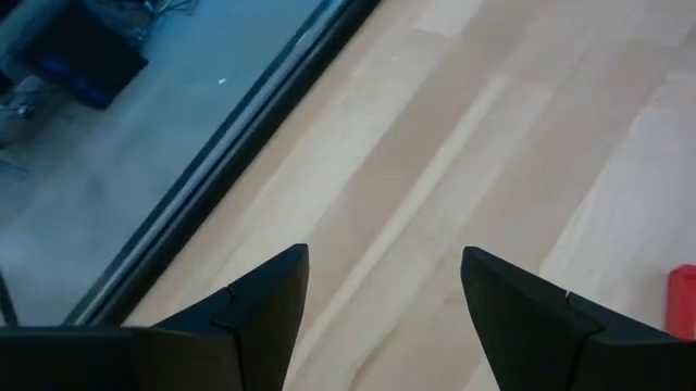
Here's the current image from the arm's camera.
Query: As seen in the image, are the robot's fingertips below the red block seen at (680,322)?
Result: no
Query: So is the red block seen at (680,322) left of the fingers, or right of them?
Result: right
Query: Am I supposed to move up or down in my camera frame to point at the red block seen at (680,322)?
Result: down
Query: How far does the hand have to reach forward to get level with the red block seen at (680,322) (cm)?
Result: 3.3 centimetres
